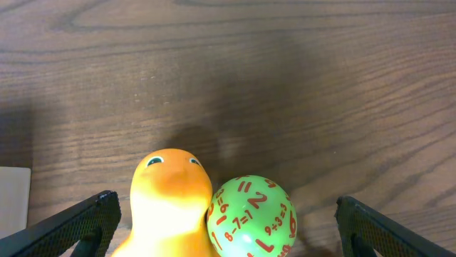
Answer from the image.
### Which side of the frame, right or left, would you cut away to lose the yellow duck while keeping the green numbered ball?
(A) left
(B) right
A

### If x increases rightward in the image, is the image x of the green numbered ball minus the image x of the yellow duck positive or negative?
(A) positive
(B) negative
A

